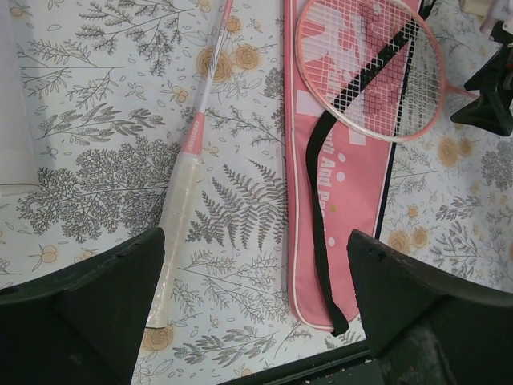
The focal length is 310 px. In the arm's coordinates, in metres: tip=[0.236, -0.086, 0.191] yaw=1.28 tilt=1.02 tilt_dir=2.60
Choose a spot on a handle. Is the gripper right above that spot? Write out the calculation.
Handle: pixel (177, 208)
Going straight down, the gripper lands at: (188, 232)
Error right in the image ~ -0.014 m
Error up in the image ~ 0.022 m
Image right, in the arm's axes = (cos(yaw), sin(yaw)) = (cos(1.28), sin(1.28)) = (0.287, 0.958)
Image up, in the arm's axes = (-sin(yaw), cos(yaw)) = (-0.958, 0.287)
Move = error right * image right + error up * image up = -0.014 * (0.287, 0.958) + 0.022 * (-0.958, 0.287) = (-0.025, -0.007) m
New position = tip + move = (0.236, -0.086) + (-0.025, -0.007) = (0.211, -0.093) m
Distance to move = sqrt((-0.025)**2 + (-0.007)**2) = 0.026 m
Lined up (within 0.02 m)? 0.026 >= 0.02, so no
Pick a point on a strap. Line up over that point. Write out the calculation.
Strap: pixel (369, 72)
Going straight down, the gripper lands at: (188, 232)
Error right in the image ~ 0.221 m
Error up in the image ~ 0.206 m
Image right, in the arm's axes = (cos(yaw), sin(yaw)) = (cos(1.28), sin(1.28)) = (0.287, 0.958)
Image up, in the arm's axes = (-sin(yaw), cos(yaw)) = (-0.958, 0.287)
Move = error right * image right + error up * image up = 0.221 * (0.287, 0.958) + 0.206 * (-0.958, 0.287) = (-0.134, 0.271) m
New position = tip + move = (0.236, -0.086) + (-0.134, 0.271) = (0.102, 0.185) m
Distance to move = sqrt((-0.134)**2 + 0.271**2) = 0.302 m
Lined up before moving (within 0.02 m)? 0.302 >= 0.02, so no
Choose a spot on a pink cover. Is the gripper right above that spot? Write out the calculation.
Pink cover: pixel (353, 160)
Going straight down, the gripper lands at: (188, 232)
Error right in the image ~ 0.195 m
Error up in the image ~ 0.090 m
Image right, in the arm's axes = (cos(yaw), sin(yaw)) = (cos(1.28), sin(1.28)) = (0.287, 0.958)
Image up, in the arm's axes = (-sin(yaw), cos(yaw)) = (-0.958, 0.287)
Move = error right * image right + error up * image up = 0.195 * (0.287, 0.958) + 0.090 * (-0.958, 0.287) = (-0.030, 0.213) m
New position = tip + move = (0.236, -0.086) + (-0.030, 0.213) = (0.206, 0.127) m
Distance to move = sqrt((-0.030)**2 + 0.213**2) = 0.215 m
Lined up (within 0.02 m)? 0.215 >= 0.02, so no
